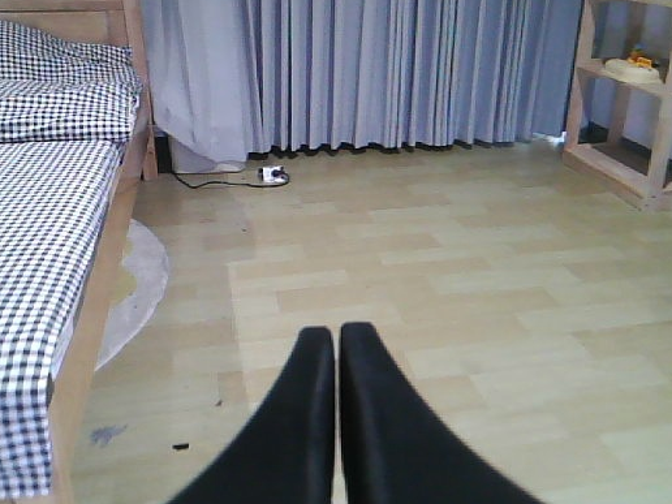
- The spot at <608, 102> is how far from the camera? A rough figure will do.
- 3.17 metres
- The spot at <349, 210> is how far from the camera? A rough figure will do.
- 2.62 metres
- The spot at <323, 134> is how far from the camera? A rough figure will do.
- 3.21 metres
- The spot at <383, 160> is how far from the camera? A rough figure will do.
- 3.20 metres
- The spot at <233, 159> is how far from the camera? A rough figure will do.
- 2.94 metres
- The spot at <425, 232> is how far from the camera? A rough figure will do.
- 2.45 metres
